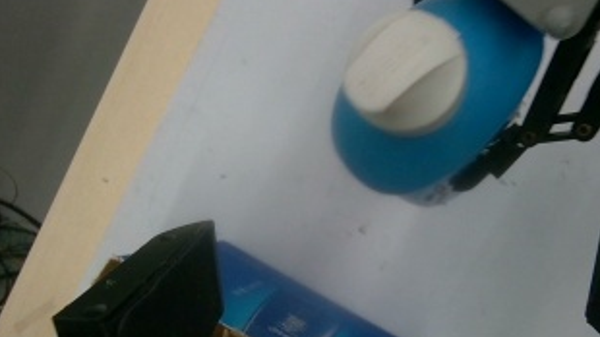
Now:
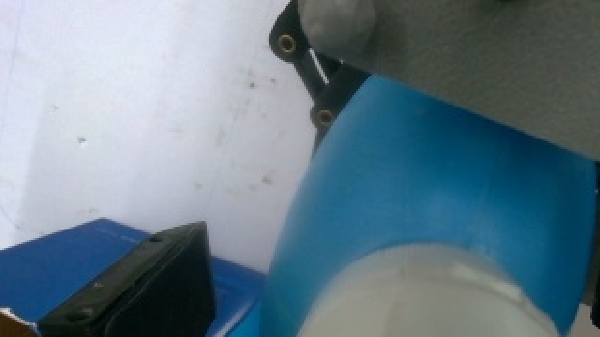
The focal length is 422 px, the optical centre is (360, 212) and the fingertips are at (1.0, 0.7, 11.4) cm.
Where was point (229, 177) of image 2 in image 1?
[331, 222]
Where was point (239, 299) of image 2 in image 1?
[330, 323]
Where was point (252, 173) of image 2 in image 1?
[350, 222]
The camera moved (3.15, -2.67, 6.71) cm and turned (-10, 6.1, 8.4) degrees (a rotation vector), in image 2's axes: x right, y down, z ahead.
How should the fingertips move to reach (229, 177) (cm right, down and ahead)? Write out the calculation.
Same point in image 1: (331, 222)
Lens distortion: small
With the camera's turn undone = (331, 222) rotated by (10, -6.1, -8.4) degrees = (281, 155)
Disparity in x = 281 - 229 = 52 px
Pixels from centre = 281 - 360 = -79 px
Depth = (focal length · move right - pixels from centre · move ahead) / disparity = (422 · 3.15 - (-79) · 6.71) / 52 = (1329.3 - (-530.09)) / 52 = 1859.39 / 52 = 35.8 cm
Right of the camera = (x - centre x) · depth / focal length = (229 - 360) · 35.8 / 422 = -11.1 cm
Down from the camera = (y - centre y) · depth / focal length = (177 - 212) · 35.8 / 422 = -3.0 cm
From the fingertips = (right, down, depth) - fingertips = (-11.1, -3.0, 35.8) - (1.0, 0.7, 11.4) = (-12.1, -3.7, 24.4) cm
Is that point where the fingertips would close? no
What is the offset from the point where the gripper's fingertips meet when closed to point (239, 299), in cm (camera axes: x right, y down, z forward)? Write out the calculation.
Same point in image 1: (330, 323)
Lens distortion: small
With the camera's turn undone = (330, 323) rotated by (10, -6.1, -8.4) degrees = (297, 254)
Disparity in x = 297 - 239 = 58 px
Pixels from centre = 297 - 360 = -63 px
Depth = (focal length · move right - pixels from centre · move ahead) / disparity = (422 · 3.15 - (-63) · 6.71) / 58 = (1329.3 - (-422.73)) / 58 = 1752.03 / 58 = 30.2 cm
Right of the camera = (x - centre x) · depth / focal length = (239 - 360) · 30.2 / 422 = -8.7 cm
Down from the camera = (y - centre y) · depth / focal length = (299 - 212) · 30.2 / 422 = 6.2 cm
From the fingertips = (right, down, depth) - fingertips = (-8.7, 6.2, 30.2) - (1.0, 0.7, 11.4) = (-9.7, 5.5, 18.8) cm
Is that point where the fingertips would close? no
